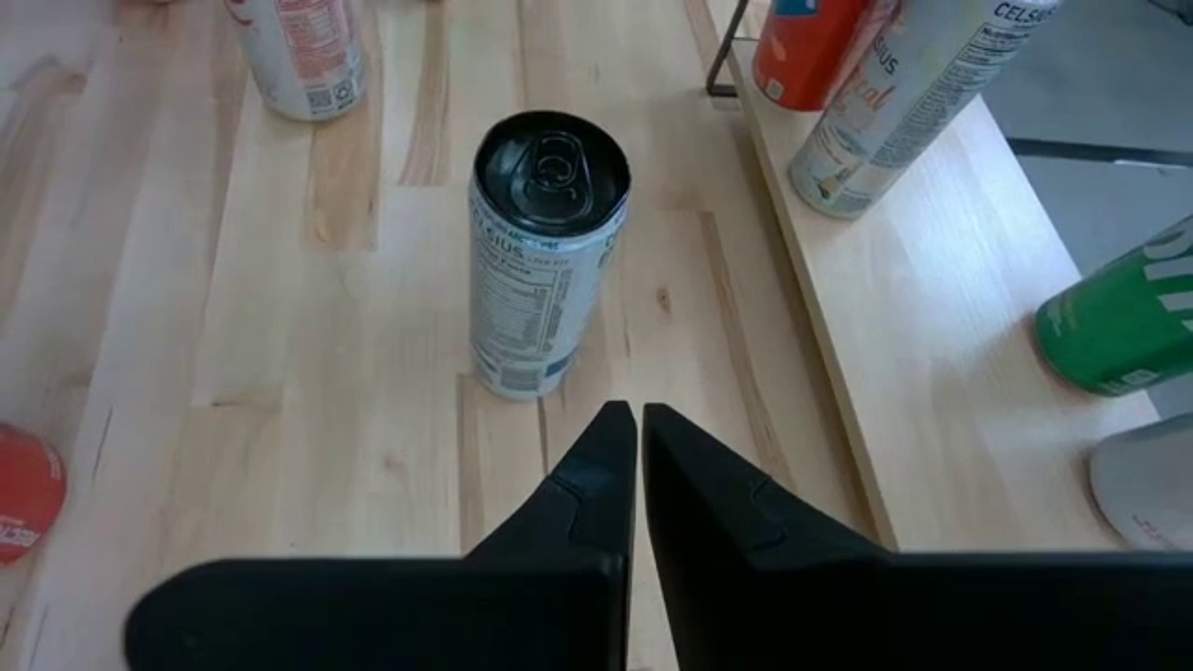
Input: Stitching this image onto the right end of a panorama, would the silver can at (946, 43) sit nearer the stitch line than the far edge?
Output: No
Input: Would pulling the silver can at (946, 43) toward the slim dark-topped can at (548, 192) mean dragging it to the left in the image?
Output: Yes
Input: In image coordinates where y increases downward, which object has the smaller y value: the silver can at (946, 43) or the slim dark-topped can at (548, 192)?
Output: The silver can
